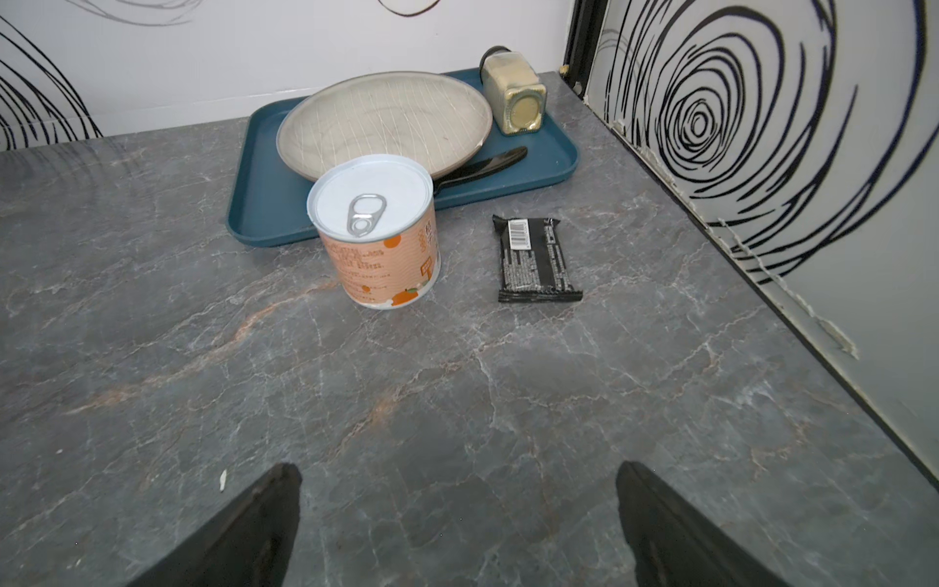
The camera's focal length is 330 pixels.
can u tell if the handle @ 477,169 is left or right of gripper
Answer:
right
What advance is still needed to bring the fingertips level with the handle @ 477,169 in centimetres? Just the number.
Answer:
24.9
Gripper-frame vertical error to the handle @ 477,169 in centimetres? Just the number. Use signs: + is up.
Answer:
4.8
